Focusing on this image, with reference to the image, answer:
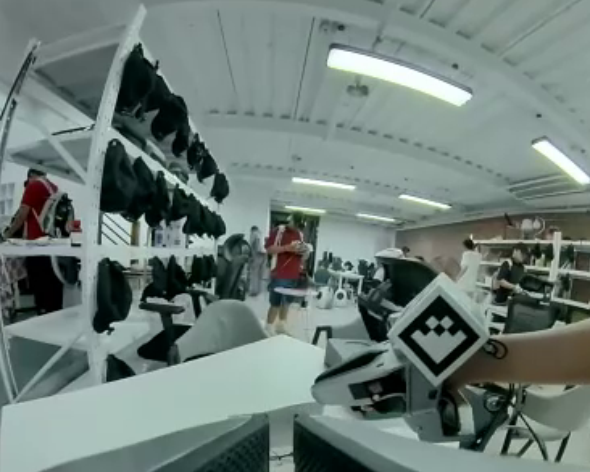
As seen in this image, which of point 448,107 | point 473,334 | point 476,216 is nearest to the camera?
point 473,334

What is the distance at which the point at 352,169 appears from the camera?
15.358ft

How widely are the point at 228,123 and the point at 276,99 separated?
81.9 cm

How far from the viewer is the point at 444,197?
4727 mm

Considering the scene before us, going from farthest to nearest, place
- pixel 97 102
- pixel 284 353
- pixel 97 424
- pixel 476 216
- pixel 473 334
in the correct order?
1. pixel 476 216
2. pixel 97 102
3. pixel 284 353
4. pixel 97 424
5. pixel 473 334

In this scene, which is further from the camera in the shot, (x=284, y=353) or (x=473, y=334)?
(x=284, y=353)

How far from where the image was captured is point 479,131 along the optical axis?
108.27 inches

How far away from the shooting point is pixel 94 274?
0.673 metres

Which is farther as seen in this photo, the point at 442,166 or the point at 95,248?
the point at 442,166

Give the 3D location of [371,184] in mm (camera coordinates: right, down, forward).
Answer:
(1528, -1067, 4925)

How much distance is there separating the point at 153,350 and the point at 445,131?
156.58 inches

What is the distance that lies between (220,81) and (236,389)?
313.9 centimetres

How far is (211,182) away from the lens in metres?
2.498

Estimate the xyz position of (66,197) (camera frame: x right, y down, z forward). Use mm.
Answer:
(-2262, -520, 1951)

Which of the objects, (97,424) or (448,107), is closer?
(97,424)

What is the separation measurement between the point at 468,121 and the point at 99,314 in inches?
150.03

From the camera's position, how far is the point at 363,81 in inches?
96.64

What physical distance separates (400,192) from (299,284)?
3.073 m

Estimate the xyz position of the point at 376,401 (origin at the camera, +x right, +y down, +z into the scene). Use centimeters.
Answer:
(9.5, 18.0, 22.3)

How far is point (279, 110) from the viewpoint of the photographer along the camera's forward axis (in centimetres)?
322.9

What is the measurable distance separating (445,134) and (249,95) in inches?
102.10

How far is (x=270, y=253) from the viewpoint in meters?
3.105

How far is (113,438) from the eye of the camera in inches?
9.08
